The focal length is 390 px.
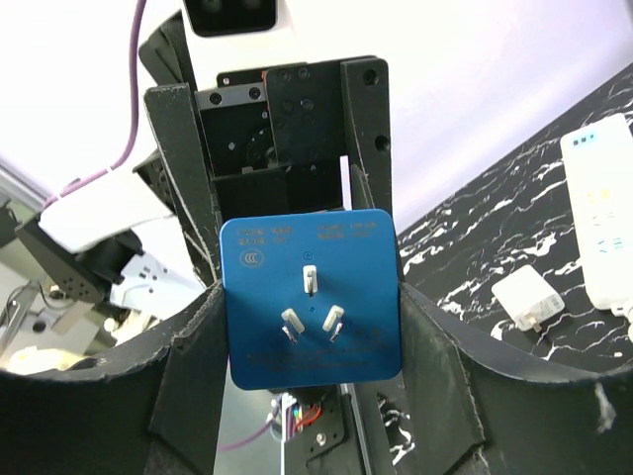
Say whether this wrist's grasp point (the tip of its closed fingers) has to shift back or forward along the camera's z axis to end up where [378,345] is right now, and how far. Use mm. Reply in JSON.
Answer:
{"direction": "back", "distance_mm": 18}

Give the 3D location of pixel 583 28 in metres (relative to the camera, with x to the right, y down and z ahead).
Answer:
(0.448, -0.364, 0.654)

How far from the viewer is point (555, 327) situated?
1.378 feet

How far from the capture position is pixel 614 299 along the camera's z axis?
1.230 ft

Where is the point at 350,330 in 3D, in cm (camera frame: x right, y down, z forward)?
(1.0, 3.0, 13.1)

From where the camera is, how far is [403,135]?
2.375ft

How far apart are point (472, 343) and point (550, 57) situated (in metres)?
0.775

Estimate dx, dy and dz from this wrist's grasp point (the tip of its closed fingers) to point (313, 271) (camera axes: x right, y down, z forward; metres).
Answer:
(-0.001, -0.009, -0.021)

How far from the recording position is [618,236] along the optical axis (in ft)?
1.343

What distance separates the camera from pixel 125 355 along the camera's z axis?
80 millimetres

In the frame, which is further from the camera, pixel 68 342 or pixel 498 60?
pixel 68 342

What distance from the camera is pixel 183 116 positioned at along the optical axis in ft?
0.584

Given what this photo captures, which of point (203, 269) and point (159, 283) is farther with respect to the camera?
point (159, 283)

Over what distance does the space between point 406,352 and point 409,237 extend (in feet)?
1.992

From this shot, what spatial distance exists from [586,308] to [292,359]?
1.340 feet

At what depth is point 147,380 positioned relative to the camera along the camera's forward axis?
71 millimetres

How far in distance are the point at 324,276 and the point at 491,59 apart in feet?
2.284

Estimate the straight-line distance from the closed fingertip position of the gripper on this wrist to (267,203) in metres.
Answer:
0.086

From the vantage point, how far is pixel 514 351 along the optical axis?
0.083 metres

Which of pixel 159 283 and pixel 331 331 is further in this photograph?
pixel 159 283

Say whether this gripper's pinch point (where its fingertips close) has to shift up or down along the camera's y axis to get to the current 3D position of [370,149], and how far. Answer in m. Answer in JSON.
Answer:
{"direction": "up", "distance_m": 0.064}

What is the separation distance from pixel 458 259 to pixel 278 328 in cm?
51.6

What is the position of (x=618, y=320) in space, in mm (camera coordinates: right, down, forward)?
(298, 78, 382)

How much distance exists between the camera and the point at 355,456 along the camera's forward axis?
0.472 m

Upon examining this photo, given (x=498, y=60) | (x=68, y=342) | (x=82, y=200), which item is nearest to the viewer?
(x=82, y=200)

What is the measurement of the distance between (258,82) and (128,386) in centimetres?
17.4

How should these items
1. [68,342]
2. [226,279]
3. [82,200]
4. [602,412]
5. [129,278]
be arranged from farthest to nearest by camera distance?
[68,342] → [129,278] → [82,200] → [226,279] → [602,412]
